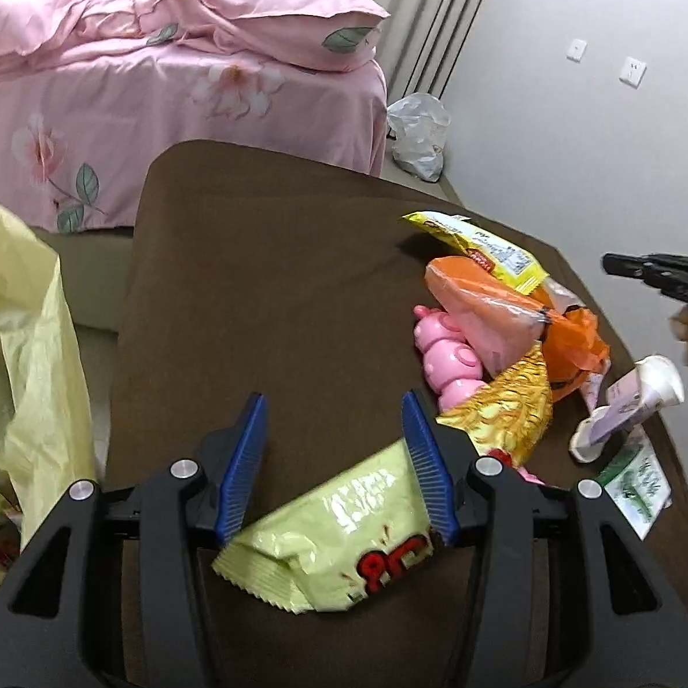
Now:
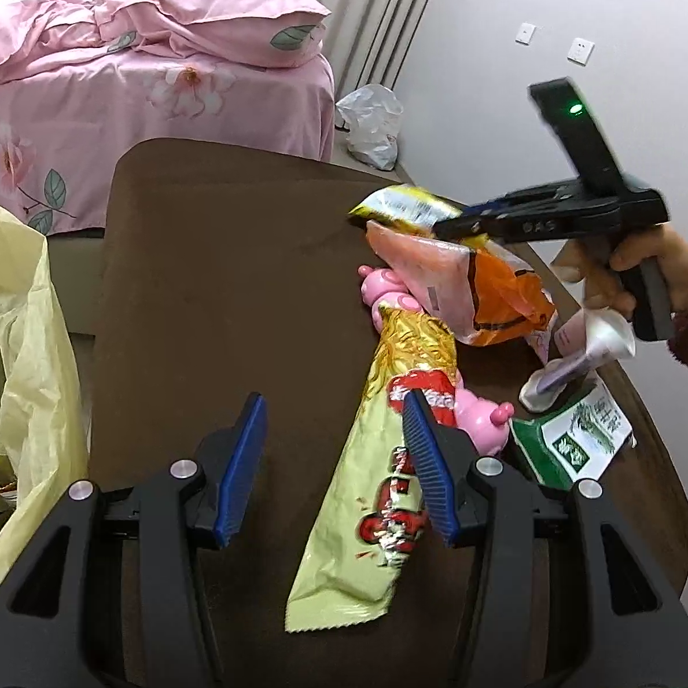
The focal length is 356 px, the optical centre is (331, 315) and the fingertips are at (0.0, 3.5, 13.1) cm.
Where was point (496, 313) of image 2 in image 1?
[560, 371]
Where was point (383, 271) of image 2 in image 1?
[440, 314]
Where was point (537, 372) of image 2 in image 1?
[585, 422]
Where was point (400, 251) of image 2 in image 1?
[460, 299]
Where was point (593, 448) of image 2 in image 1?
[633, 516]
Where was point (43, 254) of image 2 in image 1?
[56, 271]
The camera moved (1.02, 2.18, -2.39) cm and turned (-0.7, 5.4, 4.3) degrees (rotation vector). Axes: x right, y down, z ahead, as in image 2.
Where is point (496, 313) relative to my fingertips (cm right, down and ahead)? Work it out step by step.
Same point in image 1: (560, 371)
Lens distortion: too large to triangulate
Depth: about 20.5 cm
Right of the camera: about 10.2 cm
Down from the camera: about -0.2 cm
Offset = (right, down, depth) - fingertips = (10.2, -0.2, 20.5) - (0.0, 3.5, 13.1) = (10.2, -3.7, 7.4) cm
If I closed now, would that point be between the fingertips? no
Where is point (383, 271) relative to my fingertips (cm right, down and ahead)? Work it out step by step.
Same point in image 1: (440, 314)
Lens distortion: small
Without the rotation = (440, 314) rotated by (0.7, -5.4, -4.3) degrees = (404, 303)
Shift in y = 303 - 271 = 32 px
Pixels from centre = 303 - 315 = -12 px
Depth = (focal length * move down - pixels from centre * move ahead) / shift = (356 * 2.18 - (-12) * (-2.39)) / 32 = (776.08 - 28.68) / 32 = 747.4 / 32 = 23.4 cm
Right of the camera = (x - centre x) * depth / focal length = (383 - 331) * 23.4 / 356 = 3.4 cm
Down from the camera = (y - centre y) * depth / focal length = (271 - 315) * 23.4 / 356 = -2.9 cm
Offset = (right, down, depth) - fingertips = (3.4, -2.9, 23.4) - (0.0, 3.5, 13.1) = (3.4, -6.4, 10.3) cm
If I closed now, would that point be between the fingertips? no
